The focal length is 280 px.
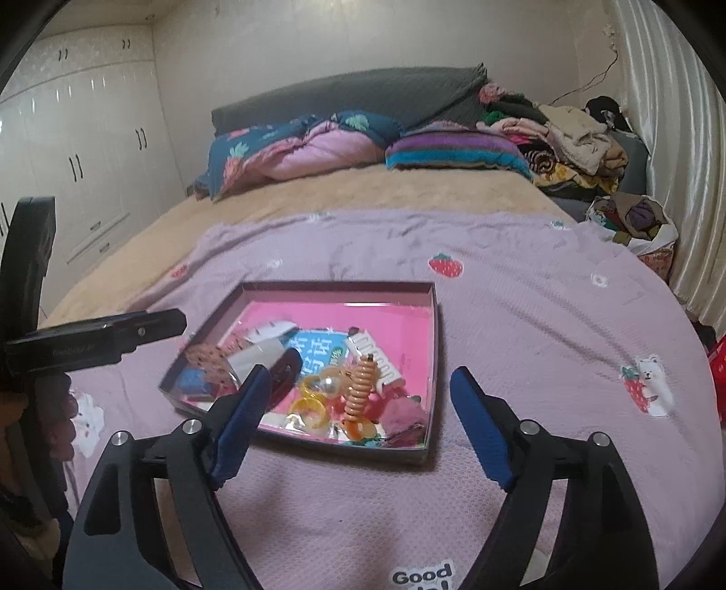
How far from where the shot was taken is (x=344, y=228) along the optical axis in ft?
1.977

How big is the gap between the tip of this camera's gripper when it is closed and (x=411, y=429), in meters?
0.116

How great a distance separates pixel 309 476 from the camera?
8.15 inches

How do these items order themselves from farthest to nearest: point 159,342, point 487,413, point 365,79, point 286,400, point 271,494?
point 365,79
point 159,342
point 286,400
point 271,494
point 487,413

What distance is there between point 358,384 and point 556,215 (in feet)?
2.197

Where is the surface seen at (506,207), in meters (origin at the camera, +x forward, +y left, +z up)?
(0.640, -0.387, 0.242)

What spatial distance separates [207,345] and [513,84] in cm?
230.5

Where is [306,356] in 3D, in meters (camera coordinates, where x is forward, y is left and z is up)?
(0.324, 0.064, -0.069)

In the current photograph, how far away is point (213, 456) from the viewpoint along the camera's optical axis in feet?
0.218

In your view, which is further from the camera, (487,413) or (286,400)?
(286,400)

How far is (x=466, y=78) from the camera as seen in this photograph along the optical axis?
1385mm

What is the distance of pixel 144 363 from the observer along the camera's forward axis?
0.340m

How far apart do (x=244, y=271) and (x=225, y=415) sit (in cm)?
46.8

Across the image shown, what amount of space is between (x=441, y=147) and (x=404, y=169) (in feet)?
0.600

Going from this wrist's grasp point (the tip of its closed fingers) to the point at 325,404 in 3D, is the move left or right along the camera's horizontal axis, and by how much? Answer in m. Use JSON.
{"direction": "left", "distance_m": 0.035}

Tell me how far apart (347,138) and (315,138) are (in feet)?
0.547

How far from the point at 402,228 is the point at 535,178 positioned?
114.6 cm

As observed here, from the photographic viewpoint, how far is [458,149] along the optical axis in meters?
0.968

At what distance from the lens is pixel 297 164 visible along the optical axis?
3.818ft

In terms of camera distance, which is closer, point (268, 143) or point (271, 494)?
point (271, 494)

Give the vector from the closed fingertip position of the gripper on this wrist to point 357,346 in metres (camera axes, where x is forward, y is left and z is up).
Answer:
(0.145, 0.004, -0.012)

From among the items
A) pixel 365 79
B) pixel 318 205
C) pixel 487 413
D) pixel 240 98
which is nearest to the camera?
pixel 487 413

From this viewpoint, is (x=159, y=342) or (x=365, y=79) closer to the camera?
(x=159, y=342)

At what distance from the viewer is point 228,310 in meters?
0.394

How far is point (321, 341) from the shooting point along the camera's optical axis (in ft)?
1.114

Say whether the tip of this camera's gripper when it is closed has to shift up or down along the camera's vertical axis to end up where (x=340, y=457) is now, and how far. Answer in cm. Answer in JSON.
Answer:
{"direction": "down", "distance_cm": 10.4}

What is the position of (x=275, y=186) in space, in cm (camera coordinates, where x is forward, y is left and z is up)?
(118.4, 39.9, 52.3)
